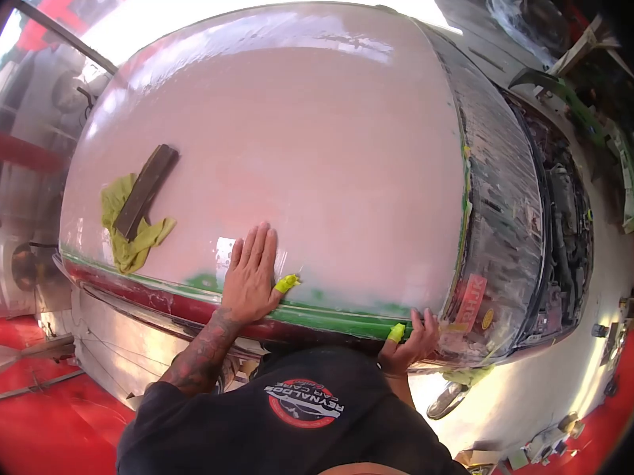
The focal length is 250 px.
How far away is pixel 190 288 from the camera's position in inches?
17.40

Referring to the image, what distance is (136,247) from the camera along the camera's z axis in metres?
0.438

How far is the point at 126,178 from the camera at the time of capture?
460 mm

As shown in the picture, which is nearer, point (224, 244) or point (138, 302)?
point (224, 244)

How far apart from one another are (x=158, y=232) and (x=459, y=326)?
2.343 feet

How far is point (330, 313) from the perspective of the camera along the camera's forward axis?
425mm

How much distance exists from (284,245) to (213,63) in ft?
1.744

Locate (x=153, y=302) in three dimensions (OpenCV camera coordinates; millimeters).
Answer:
(-377, 151, 458)

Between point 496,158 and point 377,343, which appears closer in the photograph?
point 377,343

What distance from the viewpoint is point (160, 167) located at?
17.44 inches

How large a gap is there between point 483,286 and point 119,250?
0.895 metres

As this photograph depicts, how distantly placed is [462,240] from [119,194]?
80.1 cm

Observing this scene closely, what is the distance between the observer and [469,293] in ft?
1.577

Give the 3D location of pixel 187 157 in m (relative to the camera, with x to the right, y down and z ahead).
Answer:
(-0.274, -0.175, 0.453)

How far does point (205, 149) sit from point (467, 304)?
68.3 cm

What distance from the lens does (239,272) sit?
40.3cm

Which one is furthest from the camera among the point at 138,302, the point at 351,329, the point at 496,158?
the point at 496,158

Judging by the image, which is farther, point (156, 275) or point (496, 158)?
point (496, 158)

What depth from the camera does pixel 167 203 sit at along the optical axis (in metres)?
0.452

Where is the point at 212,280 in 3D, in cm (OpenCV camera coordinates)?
(-19.8, 8.2, 43.3)

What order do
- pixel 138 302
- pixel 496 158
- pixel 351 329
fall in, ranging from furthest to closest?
pixel 496 158 → pixel 138 302 → pixel 351 329

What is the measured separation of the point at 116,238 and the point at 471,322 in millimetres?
899

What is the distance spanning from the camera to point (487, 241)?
1.638ft
